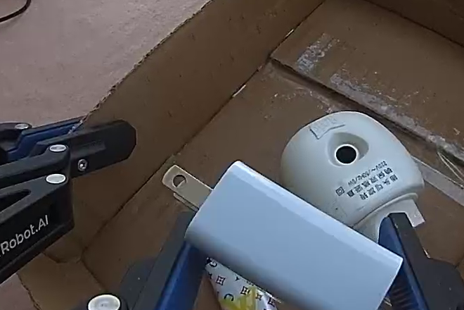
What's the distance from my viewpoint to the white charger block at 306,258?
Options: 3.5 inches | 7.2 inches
3.5 inches
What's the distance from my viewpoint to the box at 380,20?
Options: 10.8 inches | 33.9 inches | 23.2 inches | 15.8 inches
10.8 inches
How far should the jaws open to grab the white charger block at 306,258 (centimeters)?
2.1 centimeters.
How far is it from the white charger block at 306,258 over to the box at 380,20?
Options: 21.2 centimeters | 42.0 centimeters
21.2 centimeters
